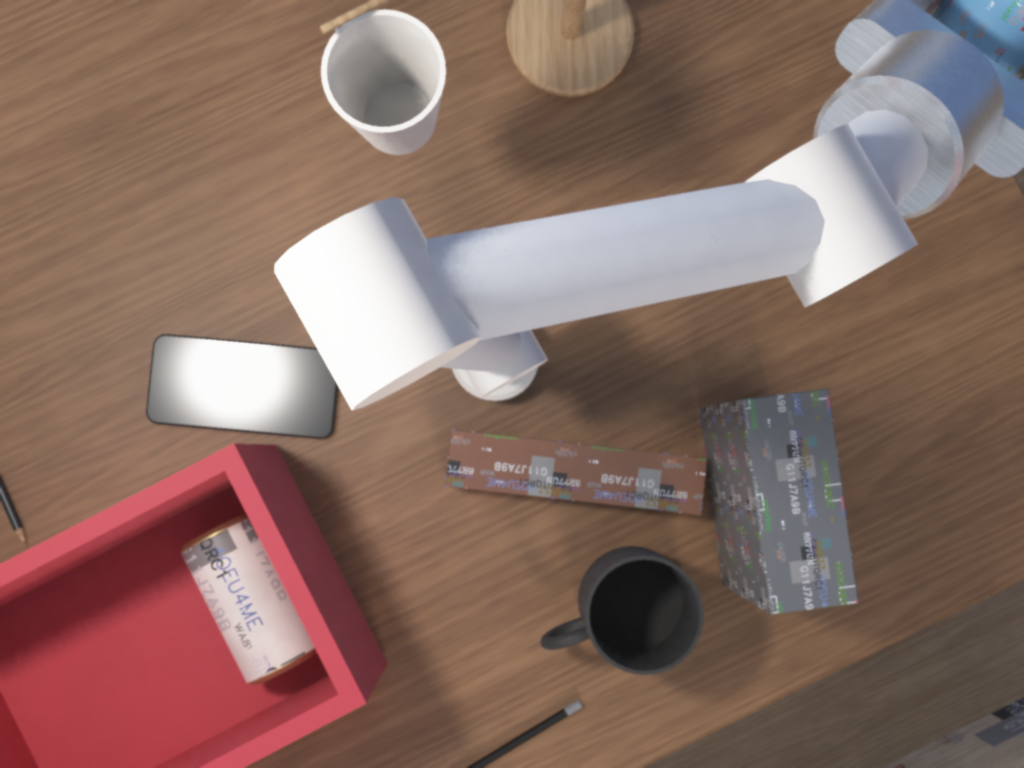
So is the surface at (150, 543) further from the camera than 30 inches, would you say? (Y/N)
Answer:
Y
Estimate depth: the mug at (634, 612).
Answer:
42.7 inches
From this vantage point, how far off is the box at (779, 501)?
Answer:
35.2 inches
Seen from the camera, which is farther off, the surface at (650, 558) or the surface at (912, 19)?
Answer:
the surface at (650, 558)
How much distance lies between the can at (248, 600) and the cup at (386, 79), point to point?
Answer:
16.0 inches
